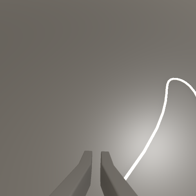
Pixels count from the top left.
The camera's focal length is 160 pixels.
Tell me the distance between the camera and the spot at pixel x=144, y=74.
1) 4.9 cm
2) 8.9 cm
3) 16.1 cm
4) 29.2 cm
4) 29.2 cm

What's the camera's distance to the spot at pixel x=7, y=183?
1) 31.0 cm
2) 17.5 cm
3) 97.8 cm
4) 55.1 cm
2) 17.5 cm

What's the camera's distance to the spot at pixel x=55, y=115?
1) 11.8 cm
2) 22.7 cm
2) 22.7 cm

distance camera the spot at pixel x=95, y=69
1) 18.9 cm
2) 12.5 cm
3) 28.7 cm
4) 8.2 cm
3) 28.7 cm

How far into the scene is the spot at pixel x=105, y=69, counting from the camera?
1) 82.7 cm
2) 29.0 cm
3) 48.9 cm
2) 29.0 cm

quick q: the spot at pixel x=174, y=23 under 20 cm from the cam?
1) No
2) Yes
1) No

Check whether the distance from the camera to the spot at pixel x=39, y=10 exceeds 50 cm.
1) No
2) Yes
1) No

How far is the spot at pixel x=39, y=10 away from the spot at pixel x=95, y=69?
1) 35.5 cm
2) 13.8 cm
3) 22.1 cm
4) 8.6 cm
3) 22.1 cm

